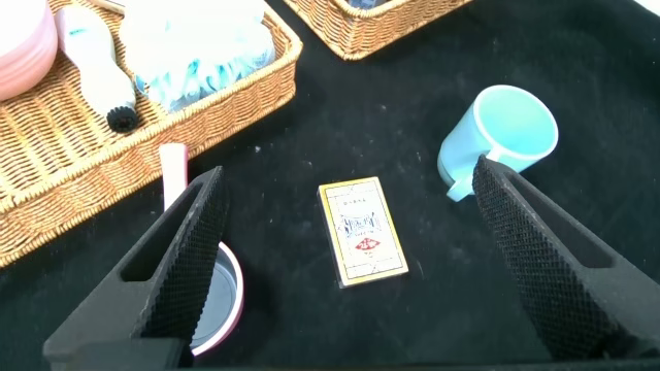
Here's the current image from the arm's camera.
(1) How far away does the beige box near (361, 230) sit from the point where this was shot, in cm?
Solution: 30.9 centimeters
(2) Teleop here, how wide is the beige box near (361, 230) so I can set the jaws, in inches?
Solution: 2.5 inches
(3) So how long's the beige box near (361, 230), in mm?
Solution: 97 millimeters
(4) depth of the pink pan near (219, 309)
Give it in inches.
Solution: 11.0 inches
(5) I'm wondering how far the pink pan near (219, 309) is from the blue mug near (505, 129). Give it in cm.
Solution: 32.1 centimeters
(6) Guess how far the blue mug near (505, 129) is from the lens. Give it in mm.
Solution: 334 millimeters
